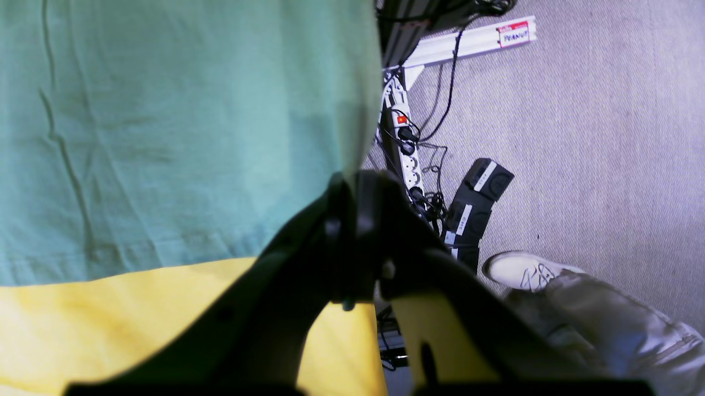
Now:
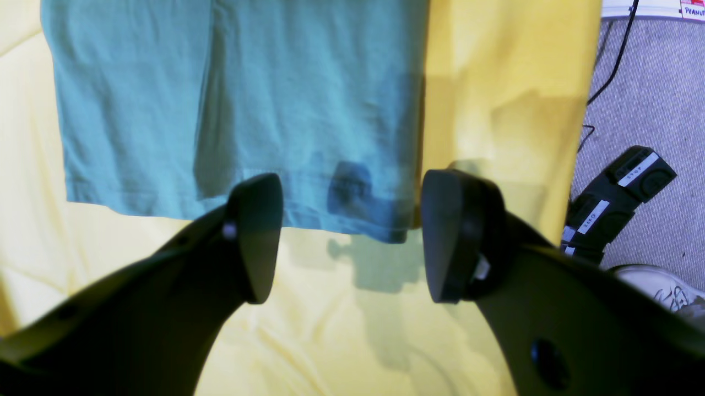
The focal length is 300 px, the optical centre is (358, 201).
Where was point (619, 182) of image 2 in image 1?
[474, 188]
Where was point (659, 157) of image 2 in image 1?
[497, 164]
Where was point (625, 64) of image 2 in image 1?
[458, 96]
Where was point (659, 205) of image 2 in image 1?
[507, 201]
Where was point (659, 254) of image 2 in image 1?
[517, 240]
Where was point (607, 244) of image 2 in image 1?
[479, 240]
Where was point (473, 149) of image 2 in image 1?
[280, 172]
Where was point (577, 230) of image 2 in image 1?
[456, 232]
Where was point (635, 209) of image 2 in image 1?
[491, 207]
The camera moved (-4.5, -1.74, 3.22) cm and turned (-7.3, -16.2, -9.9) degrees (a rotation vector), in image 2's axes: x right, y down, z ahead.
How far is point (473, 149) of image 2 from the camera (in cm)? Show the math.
Match in image 1: (280, 172)
Lens distortion: small
Without the rotation = (280, 172) rotated by (7.3, 16.2, 9.9) degrees = (375, 128)
Parallax in x = 375 - 473 = -98 px
Pixels from centre = 375 - 358 = 17 px
Depth = (focal length * move right - pixels from centre * move ahead) / parallax = (300 * (-4.5) - 17 * 3.22) / (-98) = (-1350 - 54.74) / (-98) = -1404.74 / (-98) = 14.3 cm
